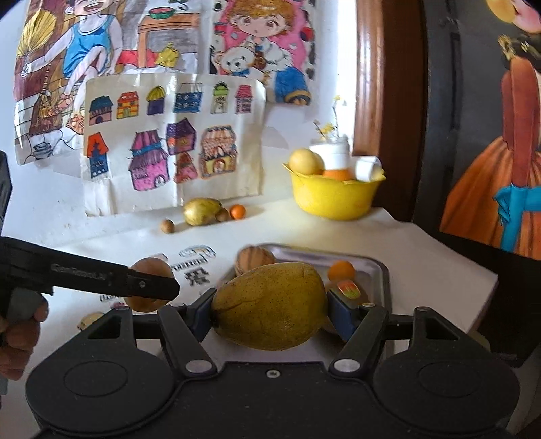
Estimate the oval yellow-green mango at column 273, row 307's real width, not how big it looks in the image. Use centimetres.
5.5 cm
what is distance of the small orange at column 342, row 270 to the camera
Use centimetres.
30.2 cm
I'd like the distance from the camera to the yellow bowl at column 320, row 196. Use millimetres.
464 mm
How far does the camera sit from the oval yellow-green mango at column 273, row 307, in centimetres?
11.3 cm
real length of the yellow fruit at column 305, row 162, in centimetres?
6.6 cm
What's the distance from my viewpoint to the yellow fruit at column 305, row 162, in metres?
0.446 m
